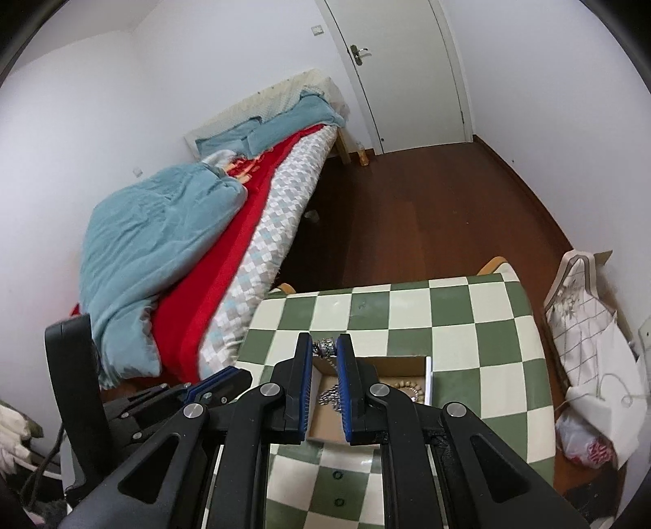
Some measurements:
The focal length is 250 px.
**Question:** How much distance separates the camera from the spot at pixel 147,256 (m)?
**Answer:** 0.650

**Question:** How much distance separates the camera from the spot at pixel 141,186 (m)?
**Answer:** 0.999

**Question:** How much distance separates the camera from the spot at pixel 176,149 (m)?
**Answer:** 2.015

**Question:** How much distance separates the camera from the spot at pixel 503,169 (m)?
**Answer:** 1.309

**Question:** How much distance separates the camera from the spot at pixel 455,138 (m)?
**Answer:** 1.747

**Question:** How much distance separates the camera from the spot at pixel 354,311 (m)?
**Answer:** 0.465

